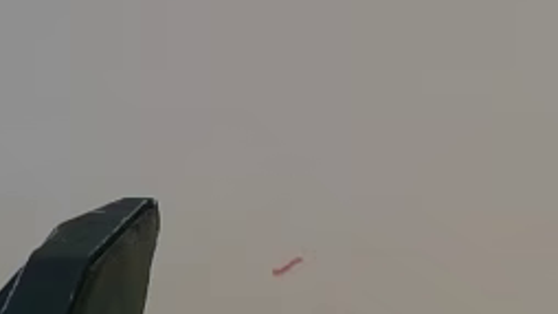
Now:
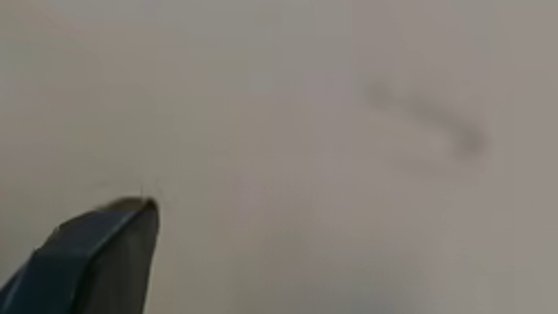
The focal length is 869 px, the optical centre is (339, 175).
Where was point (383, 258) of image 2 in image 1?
out of view
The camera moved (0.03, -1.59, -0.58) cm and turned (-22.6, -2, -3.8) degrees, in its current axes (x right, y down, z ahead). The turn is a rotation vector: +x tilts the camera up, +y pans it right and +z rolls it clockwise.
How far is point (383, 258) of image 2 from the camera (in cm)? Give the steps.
In image 1: out of view, so can't triangulate
Depth by eye ≈ 18.6 cm
